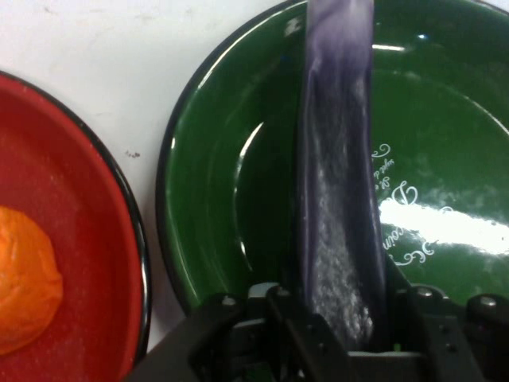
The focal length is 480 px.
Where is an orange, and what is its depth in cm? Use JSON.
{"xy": [30, 278], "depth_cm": 19.9}
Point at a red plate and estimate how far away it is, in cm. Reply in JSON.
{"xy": [60, 177], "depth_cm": 23.6}
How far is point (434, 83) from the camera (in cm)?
26.4
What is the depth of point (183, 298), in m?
0.192
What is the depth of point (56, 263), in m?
0.227
